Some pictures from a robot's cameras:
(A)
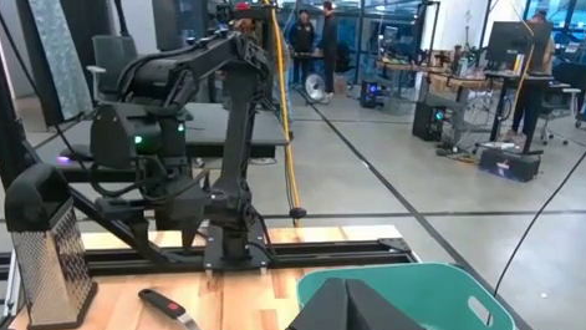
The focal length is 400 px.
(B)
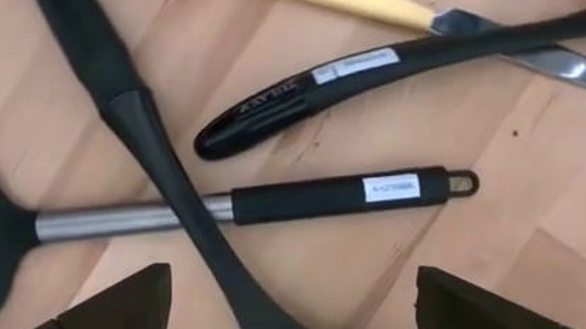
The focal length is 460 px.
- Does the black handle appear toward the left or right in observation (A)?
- left
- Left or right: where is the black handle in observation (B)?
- right
